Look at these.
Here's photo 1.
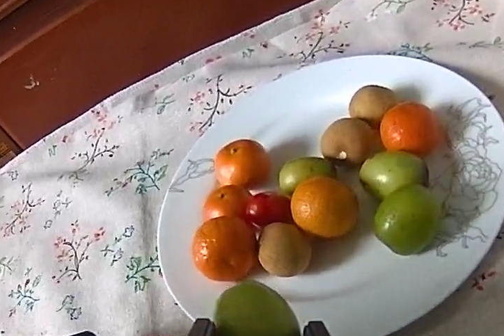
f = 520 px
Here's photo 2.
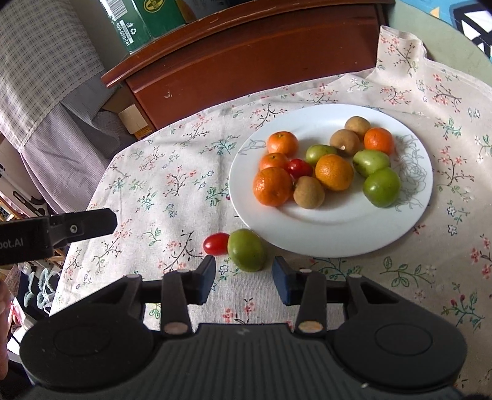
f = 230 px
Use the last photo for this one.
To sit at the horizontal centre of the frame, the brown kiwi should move left.
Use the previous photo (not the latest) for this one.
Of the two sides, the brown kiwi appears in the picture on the right.
